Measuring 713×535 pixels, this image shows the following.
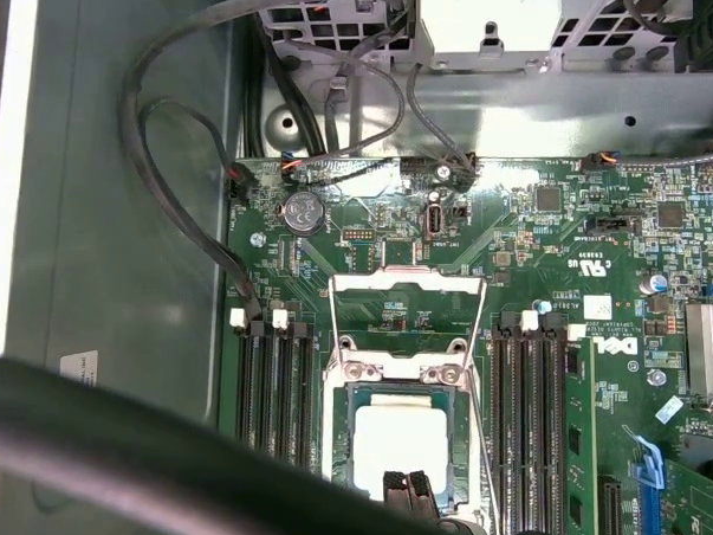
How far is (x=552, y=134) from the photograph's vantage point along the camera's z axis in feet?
0.824

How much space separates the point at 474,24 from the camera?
160 mm

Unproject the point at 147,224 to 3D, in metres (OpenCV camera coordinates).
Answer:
(-0.075, -0.016, 0.167)

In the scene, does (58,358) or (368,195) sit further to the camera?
(368,195)

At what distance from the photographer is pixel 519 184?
236 millimetres

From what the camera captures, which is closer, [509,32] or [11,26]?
[11,26]

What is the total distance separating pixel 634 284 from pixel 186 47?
0.761 feet

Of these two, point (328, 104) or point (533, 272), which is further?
point (328, 104)

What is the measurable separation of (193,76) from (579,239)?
197mm

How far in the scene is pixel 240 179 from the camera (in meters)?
0.223

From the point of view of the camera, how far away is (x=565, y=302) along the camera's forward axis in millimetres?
228

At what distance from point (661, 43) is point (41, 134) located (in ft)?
0.924

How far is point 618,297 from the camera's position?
0.743ft

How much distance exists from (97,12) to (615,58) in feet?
0.820

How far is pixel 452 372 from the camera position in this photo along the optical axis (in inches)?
8.70

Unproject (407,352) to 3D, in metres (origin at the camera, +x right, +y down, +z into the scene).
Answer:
(0.025, 0.041, 0.230)

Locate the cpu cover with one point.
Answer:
(373,283)

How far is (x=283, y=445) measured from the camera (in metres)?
0.227
